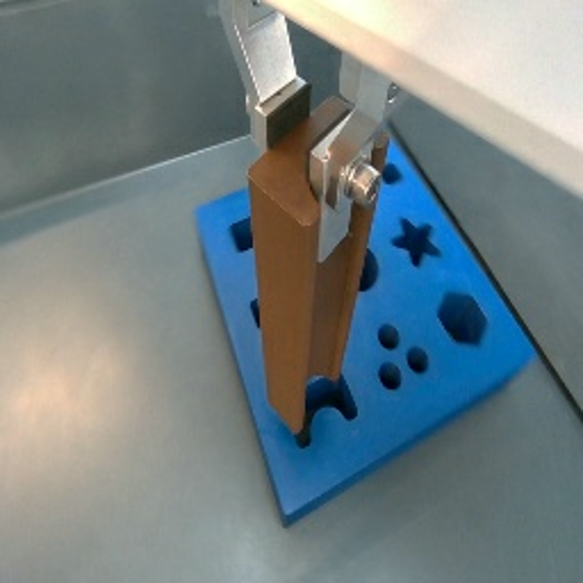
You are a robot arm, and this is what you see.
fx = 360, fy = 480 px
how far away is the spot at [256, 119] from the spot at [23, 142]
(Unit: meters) around 0.387 meters
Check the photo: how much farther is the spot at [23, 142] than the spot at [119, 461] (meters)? around 0.085 meters
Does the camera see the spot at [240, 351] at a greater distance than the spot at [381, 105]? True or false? true
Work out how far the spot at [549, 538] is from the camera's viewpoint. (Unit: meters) around 0.280 meters
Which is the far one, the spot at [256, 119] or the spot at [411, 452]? the spot at [411, 452]
